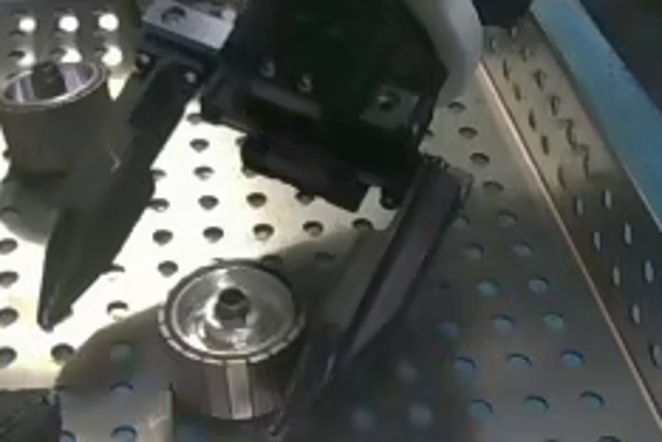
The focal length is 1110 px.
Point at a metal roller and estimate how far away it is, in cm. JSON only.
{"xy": [230, 321], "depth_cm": 26.5}
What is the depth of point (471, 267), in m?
0.312
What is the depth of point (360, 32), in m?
0.257
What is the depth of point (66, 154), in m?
0.333
